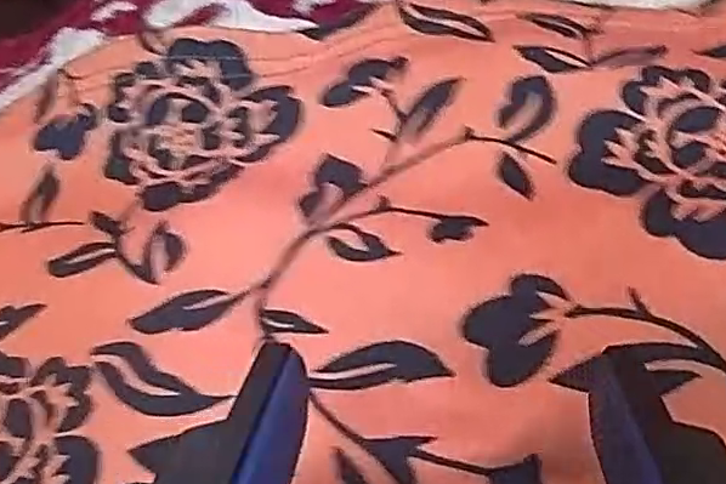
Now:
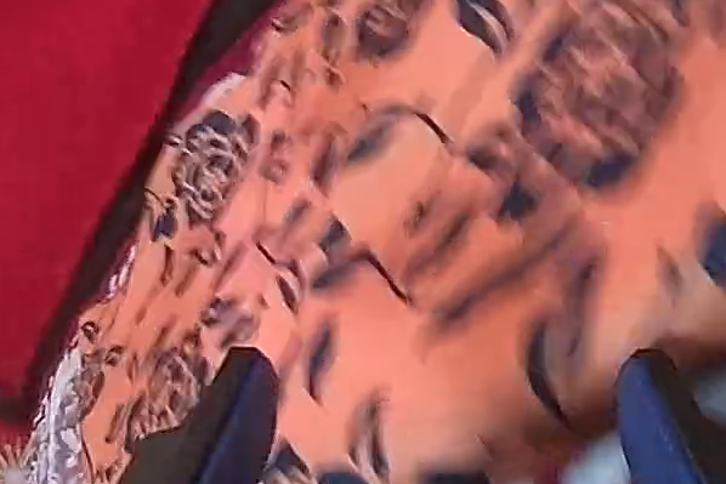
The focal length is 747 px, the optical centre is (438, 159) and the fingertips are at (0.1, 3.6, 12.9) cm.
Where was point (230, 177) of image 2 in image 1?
[209, 156]
